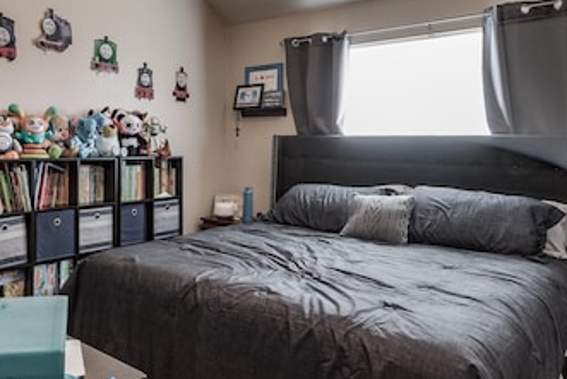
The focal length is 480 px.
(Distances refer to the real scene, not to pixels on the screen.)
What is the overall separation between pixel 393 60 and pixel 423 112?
0.43 m

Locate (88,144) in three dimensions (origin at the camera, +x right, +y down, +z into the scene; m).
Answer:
(-1.24, -0.28, 2.87)

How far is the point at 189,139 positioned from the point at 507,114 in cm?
220

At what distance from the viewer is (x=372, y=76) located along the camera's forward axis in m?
3.68

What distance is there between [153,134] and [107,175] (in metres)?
0.51

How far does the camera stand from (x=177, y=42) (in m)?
3.66

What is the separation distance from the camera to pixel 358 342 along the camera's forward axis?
158cm

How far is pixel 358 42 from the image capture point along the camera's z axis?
12.0 feet

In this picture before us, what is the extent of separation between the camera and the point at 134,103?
10.9ft

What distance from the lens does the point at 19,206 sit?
8.18 feet

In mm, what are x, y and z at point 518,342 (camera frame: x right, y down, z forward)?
(693, 450, 1749)

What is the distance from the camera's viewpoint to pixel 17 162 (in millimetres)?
2468

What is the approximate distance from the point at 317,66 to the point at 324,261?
71.9 inches

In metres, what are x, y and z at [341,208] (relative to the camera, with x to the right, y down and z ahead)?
(0.34, 0.10, 3.26)

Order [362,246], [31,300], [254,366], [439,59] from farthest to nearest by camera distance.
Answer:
[439,59], [362,246], [254,366], [31,300]

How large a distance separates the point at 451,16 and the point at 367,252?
1.77 metres

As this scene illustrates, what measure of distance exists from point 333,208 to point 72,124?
1769 millimetres

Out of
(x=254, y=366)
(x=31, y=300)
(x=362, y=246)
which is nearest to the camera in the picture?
(x=31, y=300)

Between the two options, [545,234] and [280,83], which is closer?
[545,234]

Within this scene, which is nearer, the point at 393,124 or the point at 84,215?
the point at 84,215

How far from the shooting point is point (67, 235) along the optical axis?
9.07 feet

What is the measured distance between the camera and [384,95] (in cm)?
365
